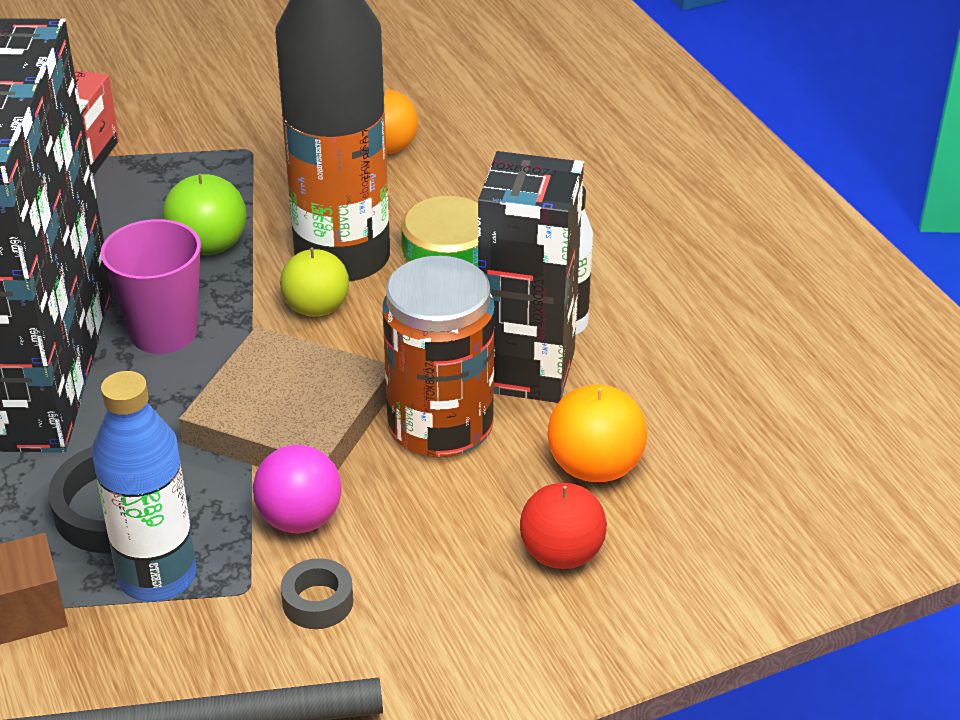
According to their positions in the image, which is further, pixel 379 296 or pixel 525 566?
pixel 379 296

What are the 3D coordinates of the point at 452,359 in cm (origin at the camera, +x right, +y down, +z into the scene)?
(-2.1, 0.0, 130.3)

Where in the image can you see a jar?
(439, 356)

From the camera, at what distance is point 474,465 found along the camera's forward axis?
1.368 meters

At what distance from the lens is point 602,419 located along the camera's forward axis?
51.55 inches

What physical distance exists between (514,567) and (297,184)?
1.366ft

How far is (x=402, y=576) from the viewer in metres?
1.278

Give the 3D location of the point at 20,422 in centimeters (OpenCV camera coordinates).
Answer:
(-36.2, 4.9, 135.7)

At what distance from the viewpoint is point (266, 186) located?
65.47 inches

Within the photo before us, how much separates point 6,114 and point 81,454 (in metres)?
0.270

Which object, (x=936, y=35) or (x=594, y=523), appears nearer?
(x=594, y=523)

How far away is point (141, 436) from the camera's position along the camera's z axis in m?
1.169

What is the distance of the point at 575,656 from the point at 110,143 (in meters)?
0.774

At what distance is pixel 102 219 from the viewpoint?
63.79 inches

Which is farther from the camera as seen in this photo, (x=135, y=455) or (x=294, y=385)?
(x=294, y=385)

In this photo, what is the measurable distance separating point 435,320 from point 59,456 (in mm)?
334

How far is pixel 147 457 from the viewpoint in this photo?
1175 millimetres

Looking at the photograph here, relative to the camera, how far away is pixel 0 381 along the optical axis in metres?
1.329
